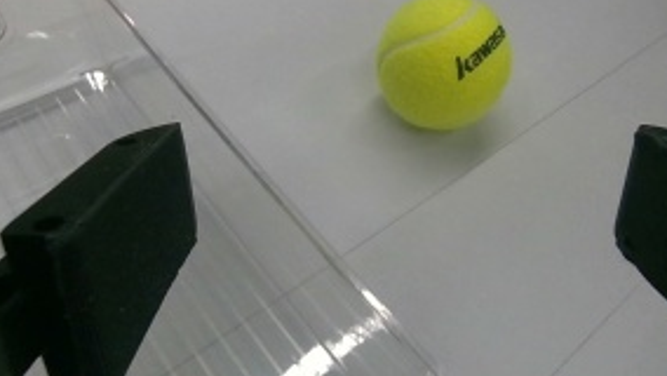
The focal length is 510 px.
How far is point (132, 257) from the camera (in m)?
0.078
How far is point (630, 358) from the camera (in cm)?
20.5
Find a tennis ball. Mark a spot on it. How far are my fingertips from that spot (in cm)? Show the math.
Where the fingertips would meet: at (396, 173), depth ≈ 10.8 cm
Tennis ball: at (445, 52), depth ≈ 22.5 cm
Ahead = object depth - fingertip depth = 22.5 - 10.8 = 11.7 cm
Right of the fingertips ≈ 2.7 cm
Down from the fingertips ≈ -5.8 cm
Distance = sqrt(ahead^2 + right^2 + down^2) = sqrt(11.7^2 + 2.7^2 + (-5.8)^2) = 13.3 cm
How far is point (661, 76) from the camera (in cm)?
31.6
